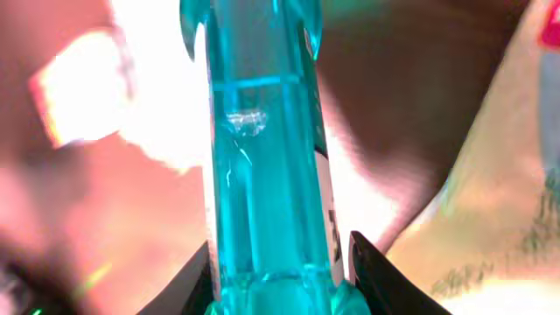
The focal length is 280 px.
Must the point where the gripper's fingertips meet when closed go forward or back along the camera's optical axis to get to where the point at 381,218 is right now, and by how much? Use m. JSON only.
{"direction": "forward", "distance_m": 0.042}

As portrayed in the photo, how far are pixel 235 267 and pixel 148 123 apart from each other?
0.526 ft

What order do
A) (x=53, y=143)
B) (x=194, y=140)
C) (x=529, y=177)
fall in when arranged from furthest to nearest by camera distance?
(x=53, y=143) → (x=194, y=140) → (x=529, y=177)

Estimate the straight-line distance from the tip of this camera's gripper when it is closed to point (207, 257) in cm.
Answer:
2.6

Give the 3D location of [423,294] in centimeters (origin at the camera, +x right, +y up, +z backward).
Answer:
(3.1, -3.0, -6.0)

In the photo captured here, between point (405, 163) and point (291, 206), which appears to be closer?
point (291, 206)

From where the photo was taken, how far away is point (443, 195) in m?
0.120

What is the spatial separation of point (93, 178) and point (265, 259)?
246 millimetres

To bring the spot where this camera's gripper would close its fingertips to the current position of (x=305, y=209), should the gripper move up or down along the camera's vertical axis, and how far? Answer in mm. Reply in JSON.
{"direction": "up", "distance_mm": 22}

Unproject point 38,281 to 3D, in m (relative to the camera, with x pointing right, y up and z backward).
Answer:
(-0.331, -0.173, -0.388)

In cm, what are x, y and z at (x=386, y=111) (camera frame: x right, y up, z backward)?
(4.7, 1.9, -12.3)

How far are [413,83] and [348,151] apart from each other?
0.040 m

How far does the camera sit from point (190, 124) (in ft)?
0.588

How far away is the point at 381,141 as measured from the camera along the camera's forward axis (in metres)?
0.127

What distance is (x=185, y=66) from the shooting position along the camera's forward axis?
16.8 centimetres

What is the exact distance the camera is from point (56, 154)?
27.1 cm

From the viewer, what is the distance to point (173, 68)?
6.81 inches

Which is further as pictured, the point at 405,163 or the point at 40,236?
the point at 40,236

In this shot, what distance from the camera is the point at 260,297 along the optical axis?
6.5 cm

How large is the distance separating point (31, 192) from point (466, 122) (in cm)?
41.7

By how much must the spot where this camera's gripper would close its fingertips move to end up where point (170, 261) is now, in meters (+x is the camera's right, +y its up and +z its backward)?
(-0.088, -0.052, -0.139)

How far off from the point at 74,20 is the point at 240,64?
0.200 metres

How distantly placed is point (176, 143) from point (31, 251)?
13.39 inches

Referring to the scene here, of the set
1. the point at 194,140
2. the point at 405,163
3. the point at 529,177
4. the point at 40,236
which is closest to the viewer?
the point at 529,177

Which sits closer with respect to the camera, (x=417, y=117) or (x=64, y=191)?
(x=417, y=117)

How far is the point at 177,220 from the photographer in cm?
21.3

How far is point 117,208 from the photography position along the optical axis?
247 millimetres
